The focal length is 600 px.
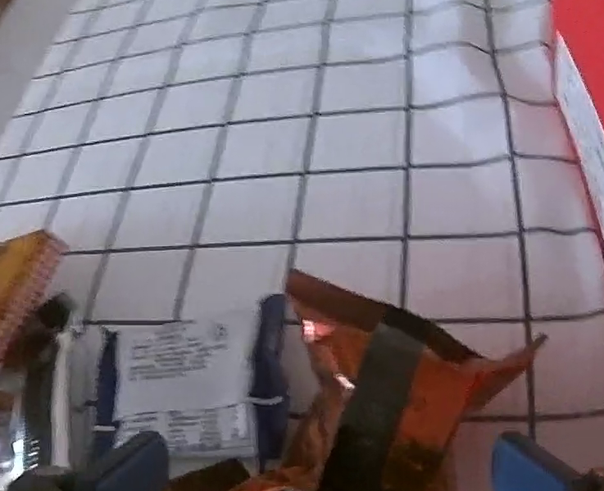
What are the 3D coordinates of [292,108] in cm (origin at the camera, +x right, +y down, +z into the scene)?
(-0.5, -7.0, 30.8)

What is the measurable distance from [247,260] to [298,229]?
26 mm

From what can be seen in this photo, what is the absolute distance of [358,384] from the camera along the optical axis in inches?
6.13

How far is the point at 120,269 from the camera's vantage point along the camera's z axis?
0.28 metres

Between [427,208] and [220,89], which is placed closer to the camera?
[427,208]

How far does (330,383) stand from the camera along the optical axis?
0.17 metres

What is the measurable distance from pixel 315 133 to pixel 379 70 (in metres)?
0.05

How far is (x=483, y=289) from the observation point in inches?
8.82

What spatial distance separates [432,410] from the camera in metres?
0.15

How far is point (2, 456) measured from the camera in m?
0.21

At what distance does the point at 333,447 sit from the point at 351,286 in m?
0.10

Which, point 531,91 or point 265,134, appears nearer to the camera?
point 531,91

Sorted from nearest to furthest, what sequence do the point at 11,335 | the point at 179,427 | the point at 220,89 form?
1. the point at 179,427
2. the point at 11,335
3. the point at 220,89

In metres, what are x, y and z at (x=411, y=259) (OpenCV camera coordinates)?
(0.044, 0.005, 0.240)

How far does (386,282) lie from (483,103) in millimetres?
102

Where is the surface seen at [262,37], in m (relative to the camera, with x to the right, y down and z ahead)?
(-0.024, -0.125, 0.351)

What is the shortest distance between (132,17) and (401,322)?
337 mm

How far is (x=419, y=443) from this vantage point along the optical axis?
0.492 ft

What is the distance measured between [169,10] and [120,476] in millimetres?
369

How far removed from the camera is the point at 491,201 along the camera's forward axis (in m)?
0.25

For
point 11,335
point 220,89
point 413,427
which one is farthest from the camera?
point 220,89

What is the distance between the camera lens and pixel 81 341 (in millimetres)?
243
